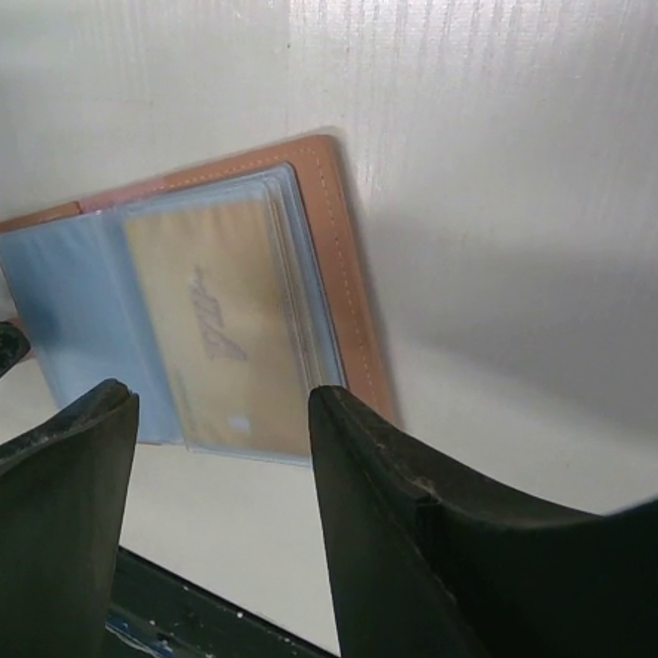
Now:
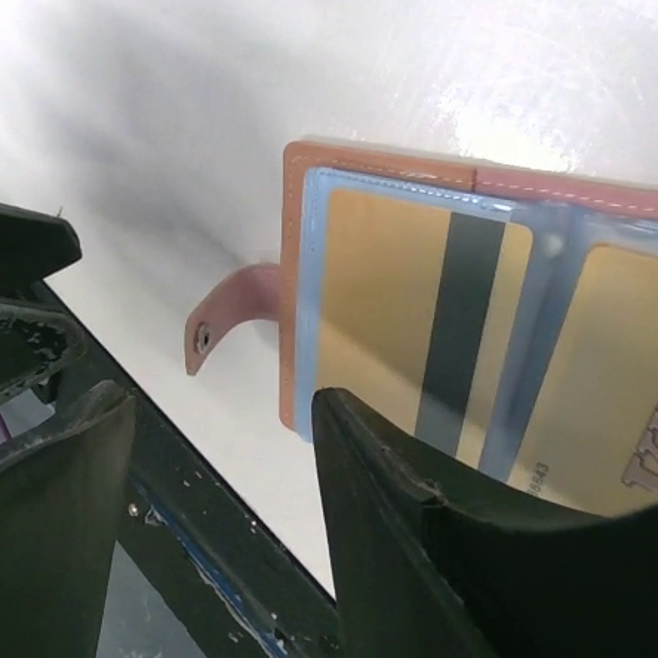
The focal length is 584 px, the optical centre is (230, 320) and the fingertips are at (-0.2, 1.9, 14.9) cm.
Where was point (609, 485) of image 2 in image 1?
[208, 365]
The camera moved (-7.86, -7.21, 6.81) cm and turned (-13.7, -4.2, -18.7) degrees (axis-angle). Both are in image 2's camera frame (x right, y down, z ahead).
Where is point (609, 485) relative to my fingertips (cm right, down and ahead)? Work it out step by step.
Same point in image 1: (208, 365)
Lens distortion: small
Corrected for the turn = (208, 365) rotated by (13.7, 4.2, 18.7) degrees = (260, 224)
Parallax in x = 260 - 609 = -349 px
Pixels from centre = 260 - 230 = 30 px
Depth = (focal length * move right - pixels from centre * move ahead) / parallax = (584 * (-7.86) - 30 * 6.81) / (-349) = (-4590.24 - 204.3) / (-349) = -4794.54 / (-349) = 13.7 cm
Right of the camera = (x - centre x) * depth / focal length = (609 - 230) * 13.7 / 584 = 8.9 cm
Down from the camera = (y - centre y) * depth / focal length = (485 - 320) * 13.7 / 584 = 3.9 cm
Offset = (right, down, depth) - fingertips = (8.9, 3.9, 13.7) - (-0.2, 1.9, 14.9) = (9.1, 2.0, -1.2) cm
Would closing now pinch that exact spot? no
